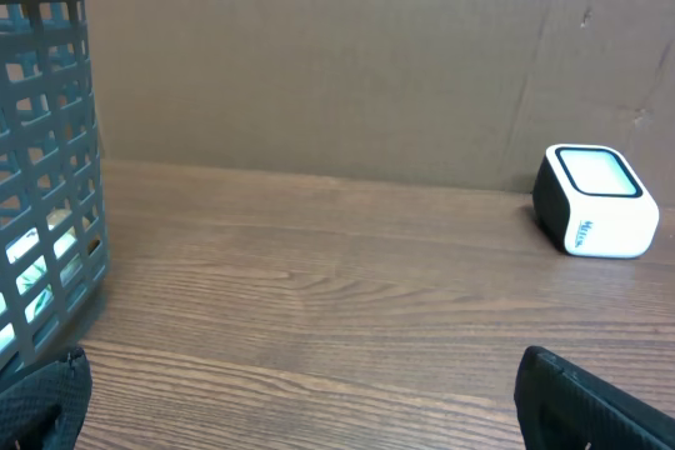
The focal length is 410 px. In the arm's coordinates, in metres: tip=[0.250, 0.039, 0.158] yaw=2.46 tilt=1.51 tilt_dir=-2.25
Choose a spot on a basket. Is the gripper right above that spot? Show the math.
Basket: pixel (8, 144)
Where the gripper would land: below the image
Offset right in the image ≈ -0.151 m
Offset up in the image ≈ 0.135 m
Image right, in the arm's axes = (cos(yaw), sin(yaw)) = (cos(2.46), sin(2.46)) = (-0.777, 0.630)
Image up, in the arm's axes = (-sin(yaw), cos(yaw)) = (-0.630, -0.777)
Move = offset right × image right + offset up × image up = -0.151 × (-0.777, 0.630) + 0.135 × (-0.630, -0.777) = (0.032, -0.200) m
Goal = tip + move = (0.250, 0.039) + (0.032, -0.200) = (0.282, -0.161) m
Distance to move = √(0.032² + (-0.200)²) = 0.203 m
Lined up (within 0.02 m)? 0.203 ≥ 0.02, so no
